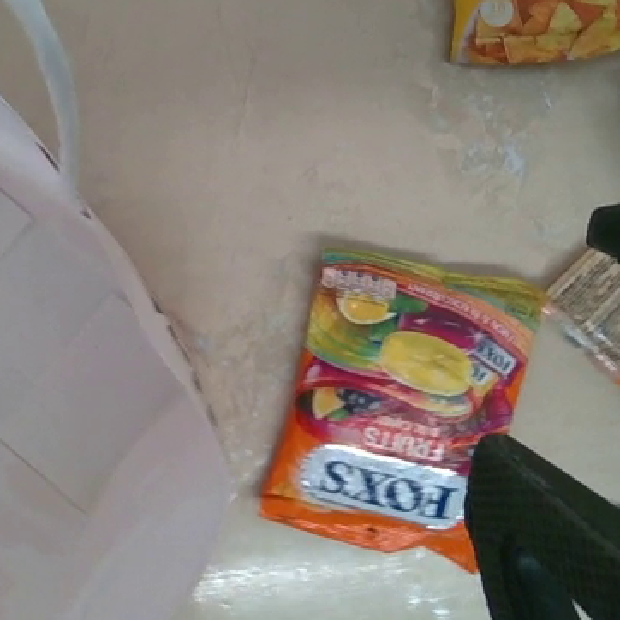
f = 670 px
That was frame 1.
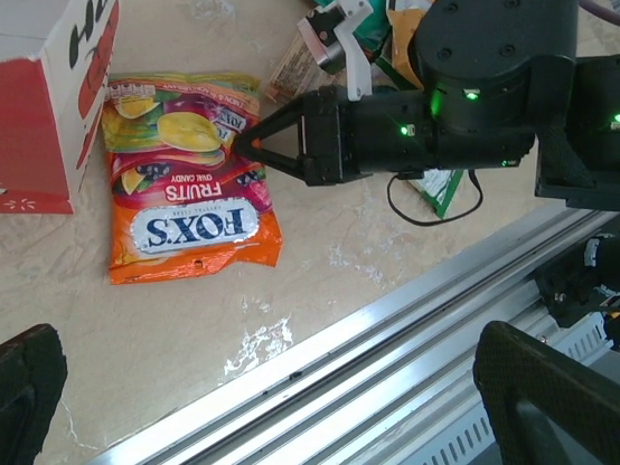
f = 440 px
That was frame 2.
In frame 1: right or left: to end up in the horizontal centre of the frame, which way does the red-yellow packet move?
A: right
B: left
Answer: B: left
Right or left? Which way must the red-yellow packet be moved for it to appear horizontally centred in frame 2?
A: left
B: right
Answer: B: right
